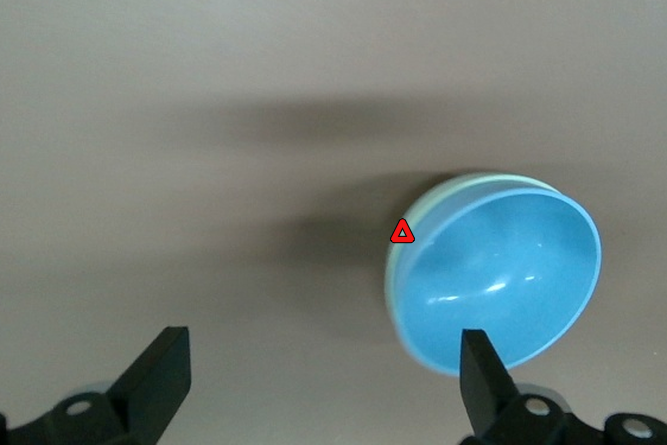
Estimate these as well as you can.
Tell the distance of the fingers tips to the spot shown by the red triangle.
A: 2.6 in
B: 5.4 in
B
